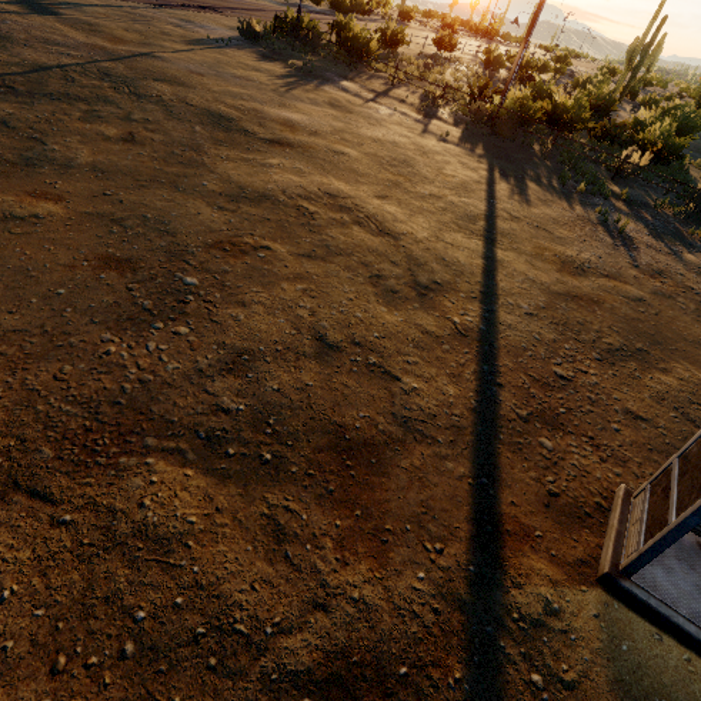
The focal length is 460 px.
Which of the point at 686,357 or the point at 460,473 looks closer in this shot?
the point at 460,473

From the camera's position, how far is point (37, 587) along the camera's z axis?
286cm

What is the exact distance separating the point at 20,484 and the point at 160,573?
1249 millimetres

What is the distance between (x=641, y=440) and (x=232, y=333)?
4911 mm

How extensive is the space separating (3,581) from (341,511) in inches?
89.6

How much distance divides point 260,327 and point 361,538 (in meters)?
2.61

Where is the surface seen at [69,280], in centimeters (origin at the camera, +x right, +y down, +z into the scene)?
(-321, -81, 511)

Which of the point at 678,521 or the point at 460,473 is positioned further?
the point at 460,473

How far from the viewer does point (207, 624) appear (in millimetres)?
2950

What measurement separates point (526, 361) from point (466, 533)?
290 cm

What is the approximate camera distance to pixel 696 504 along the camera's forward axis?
3323 mm

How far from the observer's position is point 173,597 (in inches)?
119

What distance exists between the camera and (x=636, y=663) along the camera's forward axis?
3485mm

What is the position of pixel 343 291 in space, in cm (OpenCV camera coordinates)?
(-10, -82, 628)

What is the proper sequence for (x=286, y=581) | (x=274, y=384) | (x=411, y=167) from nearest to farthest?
(x=286, y=581), (x=274, y=384), (x=411, y=167)

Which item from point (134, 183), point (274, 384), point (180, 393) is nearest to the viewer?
point (180, 393)

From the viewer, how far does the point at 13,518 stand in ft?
10.3

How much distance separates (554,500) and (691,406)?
129 inches

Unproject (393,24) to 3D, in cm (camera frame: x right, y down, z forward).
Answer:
(275, -2098, 2848)

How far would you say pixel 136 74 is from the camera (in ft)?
37.1

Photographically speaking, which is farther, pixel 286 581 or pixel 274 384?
pixel 274 384

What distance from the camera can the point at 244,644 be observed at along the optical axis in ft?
9.62

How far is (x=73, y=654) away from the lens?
105 inches
